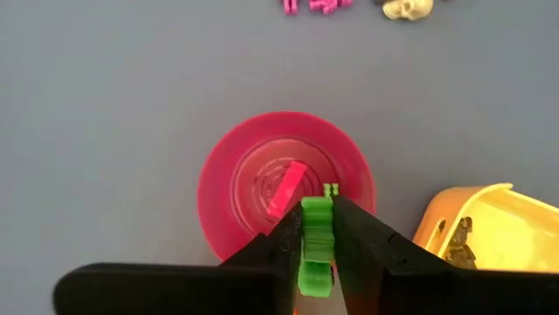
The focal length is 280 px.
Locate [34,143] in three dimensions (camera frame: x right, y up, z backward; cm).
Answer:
(-21.1, 1.4, -23.8)

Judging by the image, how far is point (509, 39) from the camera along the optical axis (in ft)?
0.716

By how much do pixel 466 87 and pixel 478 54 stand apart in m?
0.026

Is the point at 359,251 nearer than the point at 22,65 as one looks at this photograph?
Yes

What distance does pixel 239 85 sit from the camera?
0.229 meters

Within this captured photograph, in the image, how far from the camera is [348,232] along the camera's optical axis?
0.260ft

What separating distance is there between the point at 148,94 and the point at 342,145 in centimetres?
16.2

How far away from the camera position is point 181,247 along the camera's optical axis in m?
0.236

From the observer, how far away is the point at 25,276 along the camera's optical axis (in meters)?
0.244

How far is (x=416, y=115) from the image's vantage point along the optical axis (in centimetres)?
22.3

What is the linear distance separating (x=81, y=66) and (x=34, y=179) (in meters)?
0.105

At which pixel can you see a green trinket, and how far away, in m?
(316, 243), 0.097 m

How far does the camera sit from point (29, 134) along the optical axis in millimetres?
238

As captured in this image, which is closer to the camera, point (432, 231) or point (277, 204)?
point (432, 231)

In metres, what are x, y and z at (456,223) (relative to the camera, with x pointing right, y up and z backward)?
(0.105, -0.038, -0.169)

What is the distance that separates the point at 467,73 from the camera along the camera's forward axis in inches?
8.68

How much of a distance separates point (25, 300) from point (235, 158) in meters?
0.226

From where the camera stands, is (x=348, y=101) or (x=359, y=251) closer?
(x=359, y=251)
